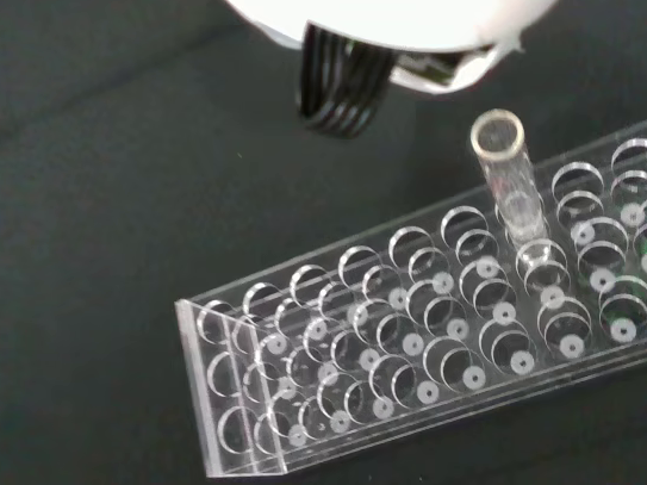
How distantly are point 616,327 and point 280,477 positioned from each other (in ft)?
0.593

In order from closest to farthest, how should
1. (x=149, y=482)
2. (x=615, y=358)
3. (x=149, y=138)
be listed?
(x=615, y=358) → (x=149, y=482) → (x=149, y=138)

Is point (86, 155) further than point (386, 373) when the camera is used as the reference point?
Yes

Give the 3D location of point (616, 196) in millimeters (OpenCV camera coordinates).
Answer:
(139, -22, 345)

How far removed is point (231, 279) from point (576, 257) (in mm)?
186

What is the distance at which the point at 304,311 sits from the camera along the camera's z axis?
15.08 inches

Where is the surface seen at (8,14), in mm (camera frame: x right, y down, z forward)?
(-225, -164, 532)

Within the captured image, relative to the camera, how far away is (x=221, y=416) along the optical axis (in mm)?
337

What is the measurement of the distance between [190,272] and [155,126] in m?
0.101

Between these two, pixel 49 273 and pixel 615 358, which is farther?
pixel 49 273

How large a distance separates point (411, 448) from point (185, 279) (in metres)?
0.162

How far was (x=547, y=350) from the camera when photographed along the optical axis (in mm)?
342

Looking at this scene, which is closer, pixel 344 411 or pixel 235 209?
pixel 344 411

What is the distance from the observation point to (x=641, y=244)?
337 millimetres

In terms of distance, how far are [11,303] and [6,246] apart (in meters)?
0.039

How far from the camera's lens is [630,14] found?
0.371 meters

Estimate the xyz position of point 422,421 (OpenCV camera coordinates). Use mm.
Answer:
(48, 87, 356)

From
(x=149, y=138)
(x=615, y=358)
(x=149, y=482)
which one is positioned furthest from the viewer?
(x=149, y=138)

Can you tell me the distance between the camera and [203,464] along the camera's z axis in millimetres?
391

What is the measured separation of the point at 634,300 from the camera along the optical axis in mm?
334

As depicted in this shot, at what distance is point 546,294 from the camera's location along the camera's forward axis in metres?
0.347

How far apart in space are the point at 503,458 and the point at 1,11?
1.504 feet

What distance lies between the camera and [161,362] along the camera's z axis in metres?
0.417
